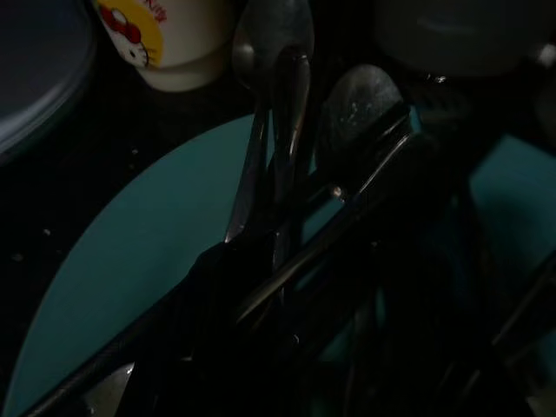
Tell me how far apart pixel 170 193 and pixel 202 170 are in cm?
1.7

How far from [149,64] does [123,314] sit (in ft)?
0.489

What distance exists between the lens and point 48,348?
117mm

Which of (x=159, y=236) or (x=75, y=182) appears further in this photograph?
(x=75, y=182)

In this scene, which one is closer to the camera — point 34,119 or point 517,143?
point 517,143

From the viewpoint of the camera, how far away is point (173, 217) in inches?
5.70

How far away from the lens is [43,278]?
17.2 centimetres

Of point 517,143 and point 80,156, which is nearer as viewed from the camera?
point 517,143

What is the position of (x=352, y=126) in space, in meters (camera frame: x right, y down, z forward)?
(0.031, -0.032, 0.142)

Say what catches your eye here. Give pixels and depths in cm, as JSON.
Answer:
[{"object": "cartoon-printed cup", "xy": [169, 39], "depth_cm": 19.2}]

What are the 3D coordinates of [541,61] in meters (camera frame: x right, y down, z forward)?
(0.157, -0.085, 0.204)

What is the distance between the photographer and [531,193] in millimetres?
129

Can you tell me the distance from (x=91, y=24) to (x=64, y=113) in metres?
0.071

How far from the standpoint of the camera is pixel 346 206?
0.387ft

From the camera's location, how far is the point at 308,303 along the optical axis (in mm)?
105

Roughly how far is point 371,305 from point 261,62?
120mm

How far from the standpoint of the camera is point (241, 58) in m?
0.171

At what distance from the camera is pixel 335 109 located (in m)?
0.148
